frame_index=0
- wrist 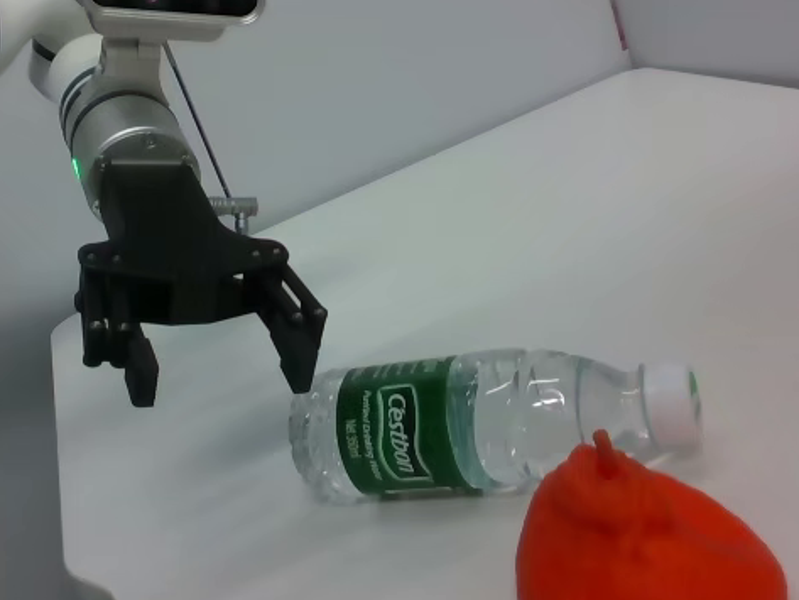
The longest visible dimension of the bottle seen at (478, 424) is 18 cm.
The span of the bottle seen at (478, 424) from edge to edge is 6 cm.
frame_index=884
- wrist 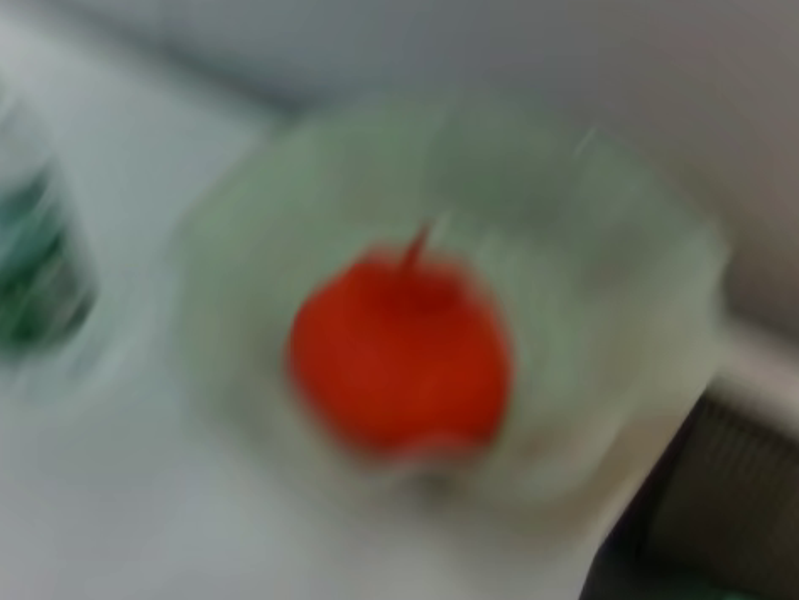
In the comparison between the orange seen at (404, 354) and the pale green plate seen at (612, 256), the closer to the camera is the orange.
